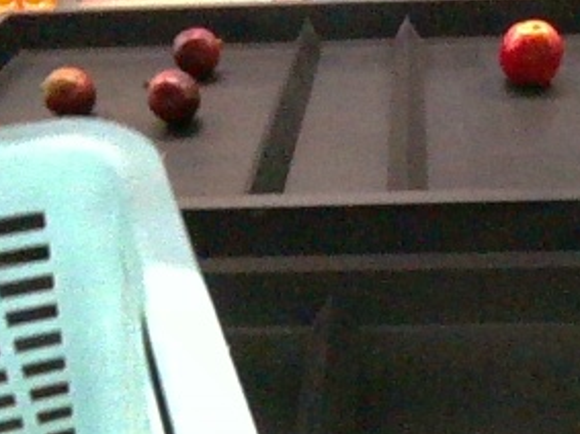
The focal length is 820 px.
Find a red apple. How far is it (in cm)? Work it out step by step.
Position in the image: (531, 48)
Edge pixels: (531, 19), (531, 84)
Apparent span = 84 - 19 = 65 px
True span ≈ 9.2 cm
Distance from the camera = focal length · true span / apparent span = 820 · 9.2 / 65 = 116.1 cm
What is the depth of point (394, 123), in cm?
108.1
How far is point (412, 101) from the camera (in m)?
1.136
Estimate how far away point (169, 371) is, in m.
0.227
